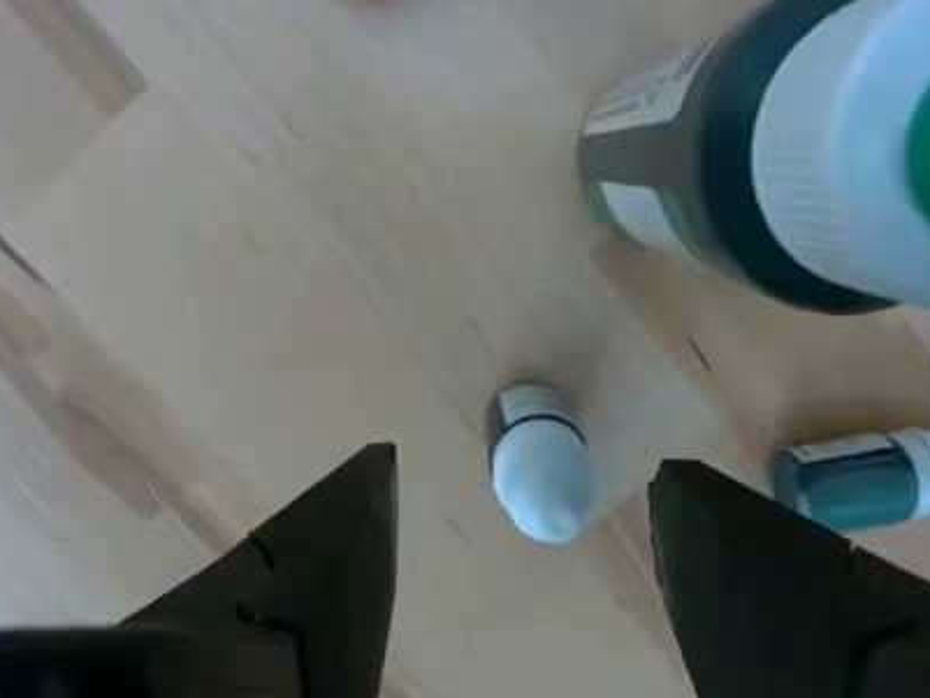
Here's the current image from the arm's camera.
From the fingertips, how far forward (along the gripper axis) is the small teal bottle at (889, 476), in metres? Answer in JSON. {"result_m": 0.034}
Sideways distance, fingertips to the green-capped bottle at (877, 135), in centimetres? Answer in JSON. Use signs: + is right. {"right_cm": 2.1}
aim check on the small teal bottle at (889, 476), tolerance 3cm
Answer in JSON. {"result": false}
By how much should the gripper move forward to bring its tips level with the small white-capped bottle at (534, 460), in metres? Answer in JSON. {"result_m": 0.016}
